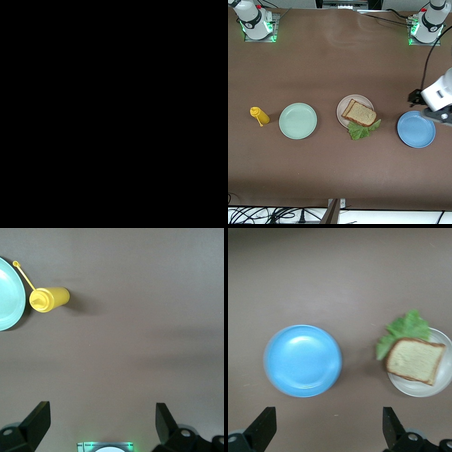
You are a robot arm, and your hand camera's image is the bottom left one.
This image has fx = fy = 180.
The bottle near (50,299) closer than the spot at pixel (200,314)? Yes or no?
Yes
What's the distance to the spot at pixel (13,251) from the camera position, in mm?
Approximately 458 mm.
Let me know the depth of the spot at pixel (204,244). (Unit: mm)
The spot at pixel (204,244) sits about 443 mm away.
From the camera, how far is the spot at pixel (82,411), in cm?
59.5 cm, roughly.
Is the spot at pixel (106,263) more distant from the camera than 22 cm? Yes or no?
Yes
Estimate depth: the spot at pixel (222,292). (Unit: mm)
The spot at pixel (222,292) sits about 475 mm away.
